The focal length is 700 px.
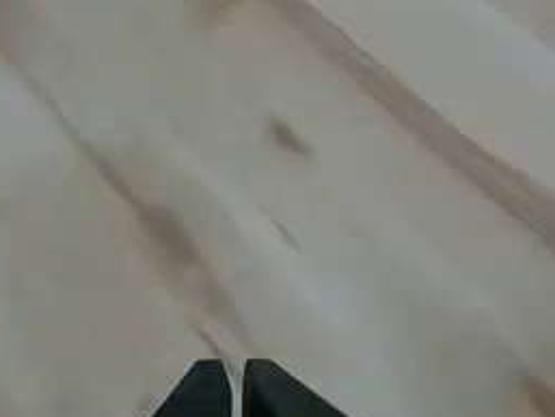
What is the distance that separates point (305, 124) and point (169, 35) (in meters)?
0.088

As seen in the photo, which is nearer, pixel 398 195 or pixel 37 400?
pixel 398 195

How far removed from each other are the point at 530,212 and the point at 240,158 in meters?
0.119

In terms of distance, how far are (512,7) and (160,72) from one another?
0.155 meters

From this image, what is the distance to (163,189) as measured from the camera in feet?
1.066

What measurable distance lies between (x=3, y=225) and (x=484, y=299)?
9.17 inches

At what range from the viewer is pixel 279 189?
306 mm

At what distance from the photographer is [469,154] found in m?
0.286

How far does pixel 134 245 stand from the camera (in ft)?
1.053

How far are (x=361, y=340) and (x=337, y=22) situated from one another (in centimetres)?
13.8

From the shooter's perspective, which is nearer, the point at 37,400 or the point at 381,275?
the point at 381,275

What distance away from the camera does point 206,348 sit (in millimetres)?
296

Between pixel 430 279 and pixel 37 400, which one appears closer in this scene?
pixel 430 279

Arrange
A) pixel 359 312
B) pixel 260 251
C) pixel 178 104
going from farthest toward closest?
1. pixel 178 104
2. pixel 260 251
3. pixel 359 312

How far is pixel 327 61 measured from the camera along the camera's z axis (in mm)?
316

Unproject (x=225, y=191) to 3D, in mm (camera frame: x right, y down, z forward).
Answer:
(-24, -7, 314)

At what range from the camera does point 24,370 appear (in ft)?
1.053

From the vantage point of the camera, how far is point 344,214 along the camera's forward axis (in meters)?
0.294

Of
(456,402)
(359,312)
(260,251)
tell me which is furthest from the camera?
(260,251)

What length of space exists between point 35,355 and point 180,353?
3.05 inches

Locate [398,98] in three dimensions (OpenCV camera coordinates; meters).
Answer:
(0.048, -0.044, 0.302)

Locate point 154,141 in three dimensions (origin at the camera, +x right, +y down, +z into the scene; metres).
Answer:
(-0.059, -0.032, 0.333)

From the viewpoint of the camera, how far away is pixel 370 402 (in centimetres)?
26.9
